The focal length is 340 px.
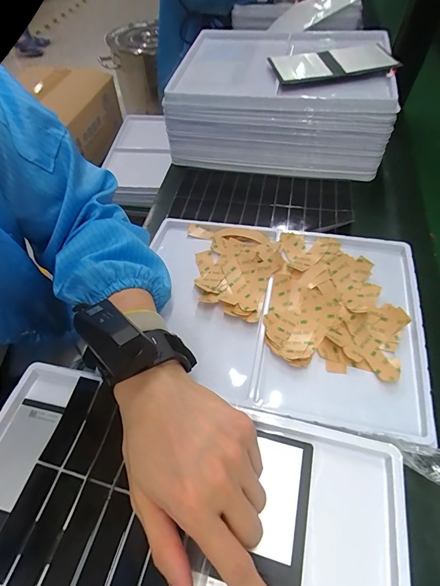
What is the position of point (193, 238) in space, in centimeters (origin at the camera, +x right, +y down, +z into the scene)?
(-3.6, -7.3, 45.2)

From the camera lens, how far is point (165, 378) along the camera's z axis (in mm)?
252

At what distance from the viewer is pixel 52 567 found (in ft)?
0.736

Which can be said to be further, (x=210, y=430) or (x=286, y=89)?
(x=286, y=89)

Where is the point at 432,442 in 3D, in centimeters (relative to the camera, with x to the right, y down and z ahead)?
(18.0, 12.7, 28.5)

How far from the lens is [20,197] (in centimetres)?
29.2

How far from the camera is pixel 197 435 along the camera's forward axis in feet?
0.726

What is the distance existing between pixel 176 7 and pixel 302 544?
1.369 metres

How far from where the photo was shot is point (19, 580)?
22.1 centimetres

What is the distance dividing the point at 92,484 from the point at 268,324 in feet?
0.695

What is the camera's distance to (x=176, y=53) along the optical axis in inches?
46.93

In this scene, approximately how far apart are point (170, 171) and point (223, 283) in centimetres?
29.2

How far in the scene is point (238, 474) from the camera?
8.35 inches

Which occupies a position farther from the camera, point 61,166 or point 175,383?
point 61,166

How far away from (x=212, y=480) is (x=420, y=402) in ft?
0.692

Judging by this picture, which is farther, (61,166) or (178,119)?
(178,119)

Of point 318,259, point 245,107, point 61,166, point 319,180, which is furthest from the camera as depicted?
point 319,180

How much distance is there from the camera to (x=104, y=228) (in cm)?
33.0

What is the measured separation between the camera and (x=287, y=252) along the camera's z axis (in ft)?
1.381

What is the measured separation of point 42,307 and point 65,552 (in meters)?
0.228

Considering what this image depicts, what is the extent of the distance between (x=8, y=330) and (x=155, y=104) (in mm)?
1822

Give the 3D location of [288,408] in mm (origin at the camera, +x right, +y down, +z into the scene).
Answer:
(66, 111, 322)

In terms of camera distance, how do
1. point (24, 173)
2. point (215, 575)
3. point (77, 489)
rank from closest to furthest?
1. point (215, 575)
2. point (77, 489)
3. point (24, 173)
